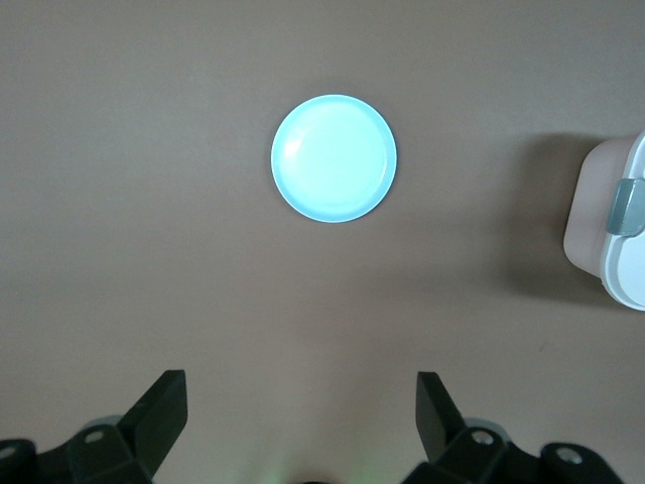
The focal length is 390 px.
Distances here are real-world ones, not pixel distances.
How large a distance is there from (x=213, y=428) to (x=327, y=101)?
576mm

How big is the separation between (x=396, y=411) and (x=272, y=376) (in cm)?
22.1

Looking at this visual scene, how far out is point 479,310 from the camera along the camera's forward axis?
24.84 inches

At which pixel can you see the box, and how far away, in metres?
(617, 236), 0.458 metres

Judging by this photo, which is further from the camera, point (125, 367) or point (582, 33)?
point (125, 367)

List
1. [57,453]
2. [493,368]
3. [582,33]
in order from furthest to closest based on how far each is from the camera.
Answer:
[493,368] → [582,33] → [57,453]

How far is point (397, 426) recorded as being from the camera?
672 millimetres

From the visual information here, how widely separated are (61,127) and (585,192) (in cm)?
78.0

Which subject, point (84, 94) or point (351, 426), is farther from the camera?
point (351, 426)

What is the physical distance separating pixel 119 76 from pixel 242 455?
0.654 metres

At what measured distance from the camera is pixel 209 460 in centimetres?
69.2

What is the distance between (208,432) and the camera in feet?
2.236

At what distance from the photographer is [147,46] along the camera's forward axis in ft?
1.863

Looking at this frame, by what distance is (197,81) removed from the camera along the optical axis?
0.575 metres

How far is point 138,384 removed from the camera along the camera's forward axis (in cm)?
66.8

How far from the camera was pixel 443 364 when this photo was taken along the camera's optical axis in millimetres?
649

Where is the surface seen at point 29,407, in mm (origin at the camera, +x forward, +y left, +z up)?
(680, 520, -284)

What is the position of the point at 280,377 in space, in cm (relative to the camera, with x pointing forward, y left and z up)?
(65.9, 7.6, -22.2)
